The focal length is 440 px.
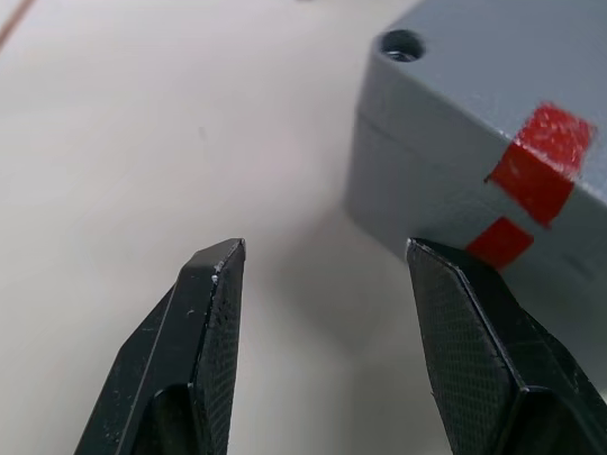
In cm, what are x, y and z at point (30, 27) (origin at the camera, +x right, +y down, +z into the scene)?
(-10.0, -7.3, 15.5)

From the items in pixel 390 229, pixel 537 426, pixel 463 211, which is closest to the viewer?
pixel 537 426

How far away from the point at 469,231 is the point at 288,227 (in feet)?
0.160

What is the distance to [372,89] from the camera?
0.255 ft

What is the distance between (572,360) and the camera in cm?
6.1

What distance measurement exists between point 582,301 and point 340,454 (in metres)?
0.053

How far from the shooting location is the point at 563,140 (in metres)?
0.065

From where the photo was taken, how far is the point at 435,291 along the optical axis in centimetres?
8.2

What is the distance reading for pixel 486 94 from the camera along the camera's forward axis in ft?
0.225

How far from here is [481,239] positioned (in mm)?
82

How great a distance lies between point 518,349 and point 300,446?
5.0 cm

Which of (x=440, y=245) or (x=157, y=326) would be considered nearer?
(x=157, y=326)

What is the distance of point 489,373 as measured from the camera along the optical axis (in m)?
0.063

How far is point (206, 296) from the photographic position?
0.227ft

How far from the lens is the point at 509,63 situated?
0.072m

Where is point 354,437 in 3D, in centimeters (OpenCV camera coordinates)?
(1.0, 4.2, 9.0)

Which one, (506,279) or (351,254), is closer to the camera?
(506,279)

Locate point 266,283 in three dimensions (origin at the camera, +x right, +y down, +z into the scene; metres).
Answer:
(-0.009, 0.014, 0.110)

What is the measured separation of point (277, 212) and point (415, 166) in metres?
0.047

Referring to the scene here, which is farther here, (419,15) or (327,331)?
(327,331)

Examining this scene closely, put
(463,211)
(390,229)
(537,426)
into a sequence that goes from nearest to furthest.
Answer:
(537,426) → (463,211) → (390,229)

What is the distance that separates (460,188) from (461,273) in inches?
0.58

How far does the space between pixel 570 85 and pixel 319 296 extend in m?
0.066
